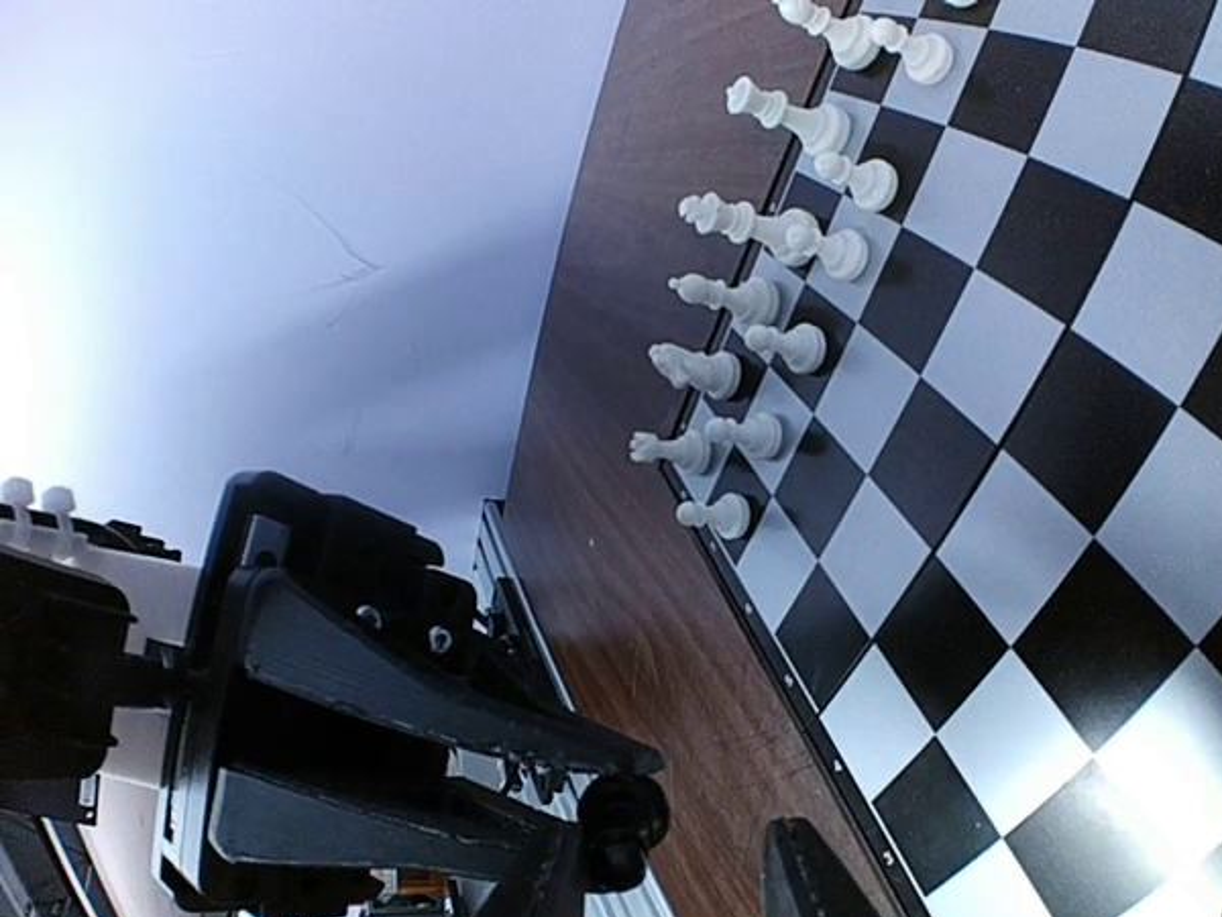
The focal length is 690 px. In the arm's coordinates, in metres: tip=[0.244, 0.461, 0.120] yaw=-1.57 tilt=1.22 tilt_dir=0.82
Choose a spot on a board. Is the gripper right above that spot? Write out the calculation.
Board: pixel (1011, 579)
Spot straight below the gripper: (1024, 776)
Offset right in the picture ≈ 0.000 m
Offset up in the picture ≈ 0.044 m
Picture right, in the arm's axes = (cos(yaw), sin(yaw)) = (cos(-1.57), sin(-1.57)) = (0.001, -1.000)
Picture up, in the arm's axes = (-sin(yaw), cos(yaw)) = (1.000, 0.001)
Move = offset right × picture right + offset up × picture up = 0.000 × (0.001, -1.000) + 0.044 × (1.000, 0.001) = (0.044, 0.000) m
Goal = tip + move = (0.244, 0.461) + (0.044, 0.000) = (0.288, 0.461) m
Length of the move = √(0.044² + 0.000²) = 0.044 m
Lined up (within 0.02 m)? 0.044 ≥ 0.02, so no
